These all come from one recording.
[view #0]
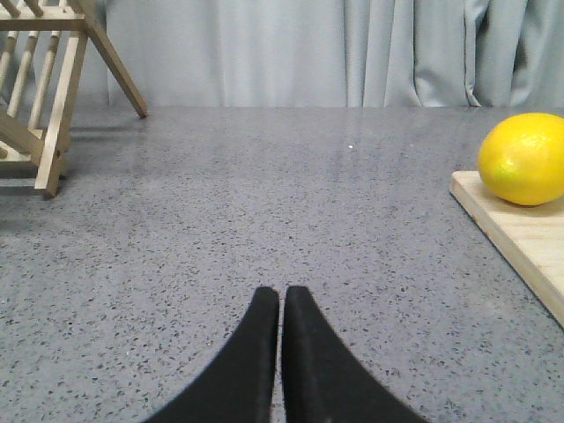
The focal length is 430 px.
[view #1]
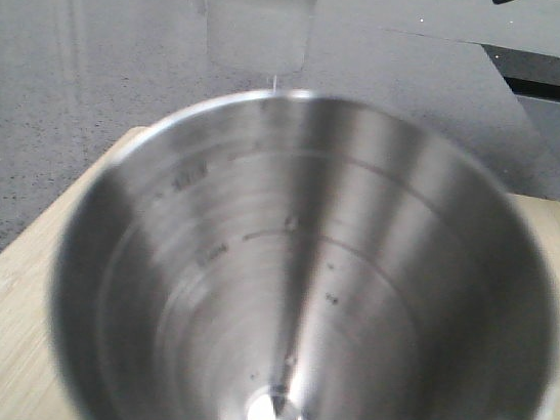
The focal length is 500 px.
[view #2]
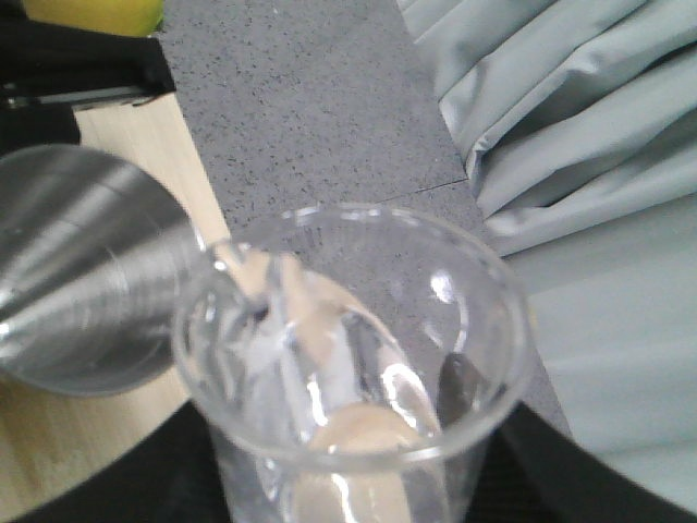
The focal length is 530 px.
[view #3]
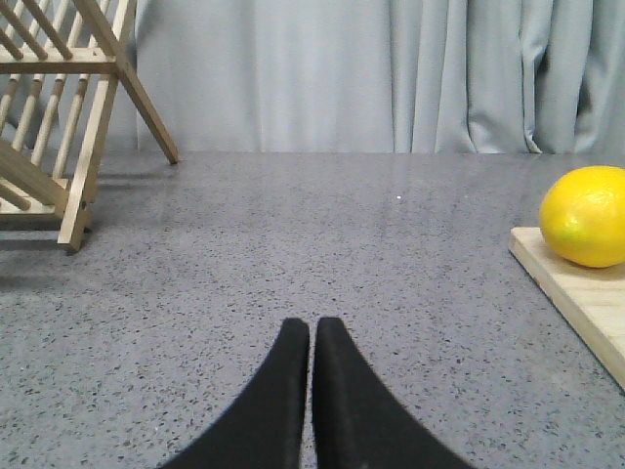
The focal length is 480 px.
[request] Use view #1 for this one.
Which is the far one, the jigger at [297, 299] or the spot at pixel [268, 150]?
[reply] The jigger at [297, 299].
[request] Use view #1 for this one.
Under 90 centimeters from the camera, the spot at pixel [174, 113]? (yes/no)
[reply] Yes.
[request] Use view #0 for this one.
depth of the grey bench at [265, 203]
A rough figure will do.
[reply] 37 centimeters.
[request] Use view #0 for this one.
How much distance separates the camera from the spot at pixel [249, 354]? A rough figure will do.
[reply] 8 centimeters.
